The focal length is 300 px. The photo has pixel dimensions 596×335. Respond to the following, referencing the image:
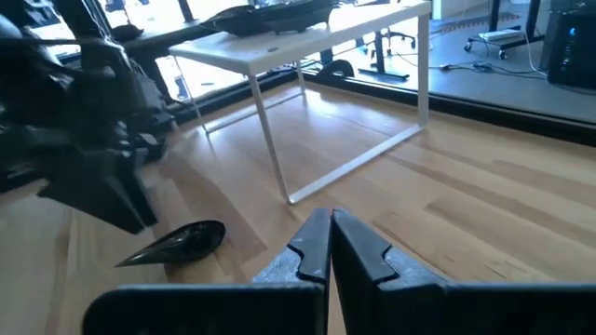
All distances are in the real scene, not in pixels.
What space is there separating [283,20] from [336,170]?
6.98 inches

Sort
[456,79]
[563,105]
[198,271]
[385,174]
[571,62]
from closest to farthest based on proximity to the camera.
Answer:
1. [198,271]
2. [385,174]
3. [563,105]
4. [571,62]
5. [456,79]

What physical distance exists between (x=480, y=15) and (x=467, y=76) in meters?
2.00

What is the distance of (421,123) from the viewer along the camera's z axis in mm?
408

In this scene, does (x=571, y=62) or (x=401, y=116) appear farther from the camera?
(x=571, y=62)

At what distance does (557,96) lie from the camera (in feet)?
6.97

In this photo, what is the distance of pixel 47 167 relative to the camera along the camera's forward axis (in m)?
0.23

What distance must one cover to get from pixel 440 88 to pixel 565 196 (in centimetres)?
269.9

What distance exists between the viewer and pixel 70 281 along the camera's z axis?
0.29m

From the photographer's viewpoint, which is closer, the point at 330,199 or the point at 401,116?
the point at 330,199

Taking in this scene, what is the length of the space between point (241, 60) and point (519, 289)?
0.857 feet

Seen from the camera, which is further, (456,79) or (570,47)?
(456,79)

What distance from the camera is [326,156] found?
0.40 m

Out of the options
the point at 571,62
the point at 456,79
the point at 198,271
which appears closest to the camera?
the point at 198,271

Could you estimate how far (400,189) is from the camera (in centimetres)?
31.3

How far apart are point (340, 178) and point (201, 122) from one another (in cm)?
33.6

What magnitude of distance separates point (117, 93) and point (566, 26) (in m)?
2.96

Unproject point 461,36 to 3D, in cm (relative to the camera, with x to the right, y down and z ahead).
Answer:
(197.3, -163.5, 374.2)

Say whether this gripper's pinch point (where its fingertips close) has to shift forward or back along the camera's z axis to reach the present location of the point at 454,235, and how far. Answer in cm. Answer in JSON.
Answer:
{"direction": "forward", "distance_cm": 13.9}

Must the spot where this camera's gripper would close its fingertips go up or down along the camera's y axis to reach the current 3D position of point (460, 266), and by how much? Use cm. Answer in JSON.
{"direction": "down", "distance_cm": 5.5}

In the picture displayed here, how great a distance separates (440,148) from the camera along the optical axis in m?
0.36

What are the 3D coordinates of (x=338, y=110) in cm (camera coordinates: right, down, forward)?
(6.1, -10.0, 52.8)

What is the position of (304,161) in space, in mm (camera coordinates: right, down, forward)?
(0, -8, 401)

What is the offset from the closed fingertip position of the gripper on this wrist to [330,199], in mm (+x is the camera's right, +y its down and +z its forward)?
(17, 16, 212)

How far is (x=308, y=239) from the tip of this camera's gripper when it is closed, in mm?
33

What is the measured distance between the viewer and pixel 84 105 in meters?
0.26

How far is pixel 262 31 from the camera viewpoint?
38.0cm
